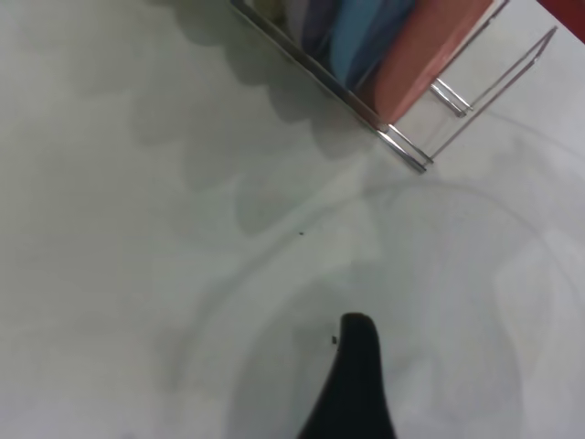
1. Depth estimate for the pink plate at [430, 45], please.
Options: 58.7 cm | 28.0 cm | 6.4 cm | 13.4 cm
28.0 cm
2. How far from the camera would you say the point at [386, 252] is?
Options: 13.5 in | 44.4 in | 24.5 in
13.5 in
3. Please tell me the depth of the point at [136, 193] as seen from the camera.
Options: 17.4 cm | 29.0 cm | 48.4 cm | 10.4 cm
29.0 cm
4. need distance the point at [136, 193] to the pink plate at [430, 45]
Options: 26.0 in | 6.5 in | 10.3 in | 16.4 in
6.5 in
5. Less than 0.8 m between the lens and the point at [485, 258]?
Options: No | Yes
Yes
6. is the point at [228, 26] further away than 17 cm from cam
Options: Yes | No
Yes
